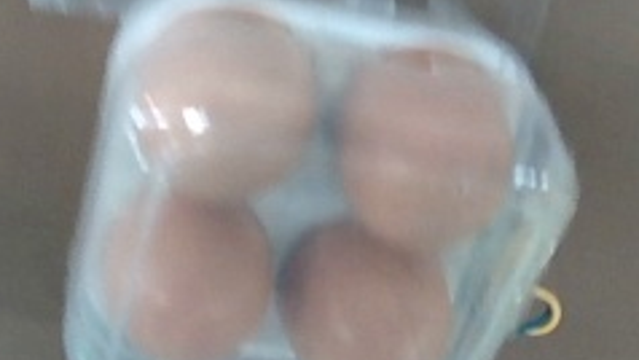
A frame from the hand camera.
In camera coordinates, the orange-brown egg located at [425, 132] has a depth of 23.7 cm.
Side to side, the width of the orange-brown egg located at [425, 132] is about 3.9 cm.
